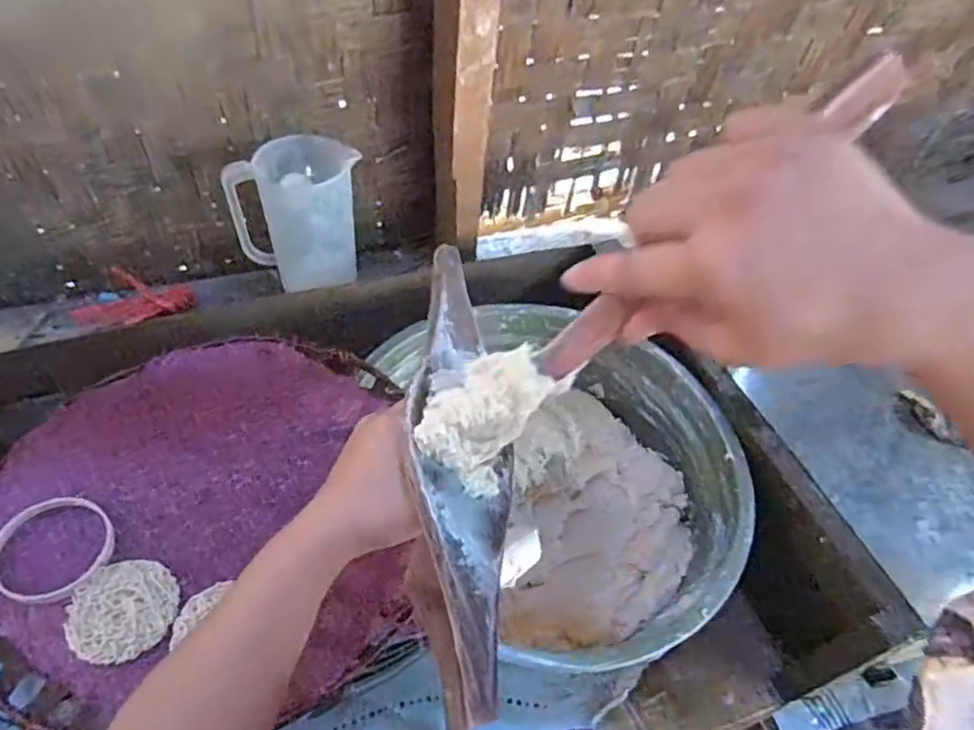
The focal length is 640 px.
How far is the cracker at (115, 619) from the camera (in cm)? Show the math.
Opposite edges: (65, 611), (179, 611)
Actual size ≈ 8.6 cm
Size in the image = 179 − 65 = 114 px
Depth = focal length × actual size ÷ size in the image = 640 × 8.6 ÷ 114 = 48.3 cm
